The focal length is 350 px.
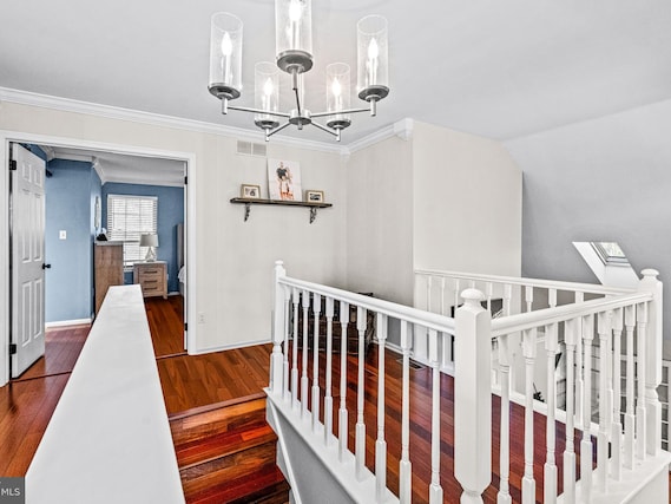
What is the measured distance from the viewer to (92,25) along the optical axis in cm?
187

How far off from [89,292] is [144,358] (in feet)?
16.1

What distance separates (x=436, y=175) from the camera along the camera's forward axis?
3520 mm

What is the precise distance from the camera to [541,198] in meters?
4.06

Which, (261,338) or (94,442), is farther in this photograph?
(261,338)

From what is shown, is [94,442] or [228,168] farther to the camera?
[228,168]

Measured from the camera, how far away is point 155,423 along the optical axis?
0.48 meters

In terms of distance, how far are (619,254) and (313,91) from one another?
399cm

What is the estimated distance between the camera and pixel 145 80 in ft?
8.22

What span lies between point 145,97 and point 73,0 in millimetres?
1121

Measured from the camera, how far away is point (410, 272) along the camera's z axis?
3406mm

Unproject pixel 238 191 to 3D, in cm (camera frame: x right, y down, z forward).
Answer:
(-101, -63, 361)

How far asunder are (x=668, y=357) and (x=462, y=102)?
3.37 meters

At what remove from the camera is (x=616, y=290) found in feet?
6.80

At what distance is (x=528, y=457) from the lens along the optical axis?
1.33 metres

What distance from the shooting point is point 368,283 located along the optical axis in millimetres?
3961

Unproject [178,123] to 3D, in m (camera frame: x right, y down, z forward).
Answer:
(-1.49, -1.22, 3.26)

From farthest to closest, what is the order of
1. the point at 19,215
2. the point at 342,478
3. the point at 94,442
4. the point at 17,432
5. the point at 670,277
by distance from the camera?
the point at 670,277 → the point at 19,215 → the point at 17,432 → the point at 342,478 → the point at 94,442

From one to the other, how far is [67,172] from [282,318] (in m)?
4.16

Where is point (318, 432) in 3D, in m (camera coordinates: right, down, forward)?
(-0.09, 0.98, 1.91)

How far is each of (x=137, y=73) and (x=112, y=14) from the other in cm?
65

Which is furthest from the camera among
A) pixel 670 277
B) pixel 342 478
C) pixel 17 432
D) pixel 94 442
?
pixel 670 277

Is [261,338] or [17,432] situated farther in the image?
[261,338]
